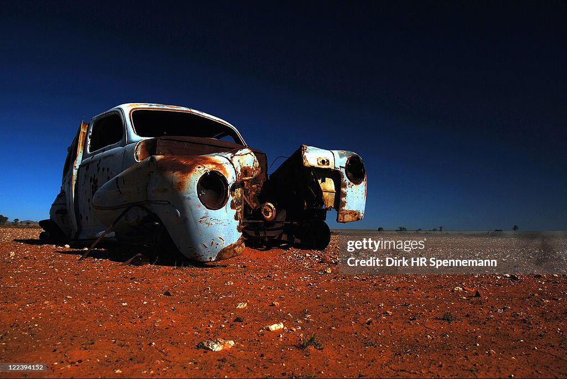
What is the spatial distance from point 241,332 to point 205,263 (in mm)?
2317

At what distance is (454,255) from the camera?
767 centimetres

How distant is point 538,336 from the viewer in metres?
2.59

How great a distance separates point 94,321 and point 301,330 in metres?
1.47

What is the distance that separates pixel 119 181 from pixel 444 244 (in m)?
9.80

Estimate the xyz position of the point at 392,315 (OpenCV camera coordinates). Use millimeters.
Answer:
(922, 1063, 2932)

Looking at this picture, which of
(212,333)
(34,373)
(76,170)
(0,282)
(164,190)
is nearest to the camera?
(34,373)

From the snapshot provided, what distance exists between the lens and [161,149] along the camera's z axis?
16.6 ft

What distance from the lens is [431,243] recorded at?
37.0 ft

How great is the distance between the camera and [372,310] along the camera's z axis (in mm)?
3070

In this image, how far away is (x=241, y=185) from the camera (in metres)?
4.94

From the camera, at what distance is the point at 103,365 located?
71.5 inches

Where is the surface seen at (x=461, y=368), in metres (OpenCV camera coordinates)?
(1.01, 1.02, 1.98)

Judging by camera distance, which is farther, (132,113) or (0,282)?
(132,113)

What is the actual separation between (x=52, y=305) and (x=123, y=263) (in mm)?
1767

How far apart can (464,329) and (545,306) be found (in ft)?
4.60

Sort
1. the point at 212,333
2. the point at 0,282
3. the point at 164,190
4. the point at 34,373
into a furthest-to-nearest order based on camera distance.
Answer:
the point at 164,190 > the point at 0,282 > the point at 212,333 > the point at 34,373

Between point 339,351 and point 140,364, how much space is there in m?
1.15

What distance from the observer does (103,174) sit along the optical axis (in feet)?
19.4

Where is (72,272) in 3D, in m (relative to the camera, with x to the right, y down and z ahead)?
(-2.39, 0.94, 3.94)

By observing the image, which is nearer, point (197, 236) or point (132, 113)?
point (197, 236)

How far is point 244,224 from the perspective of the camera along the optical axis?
5.28m

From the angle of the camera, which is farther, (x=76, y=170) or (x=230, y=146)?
(x=76, y=170)
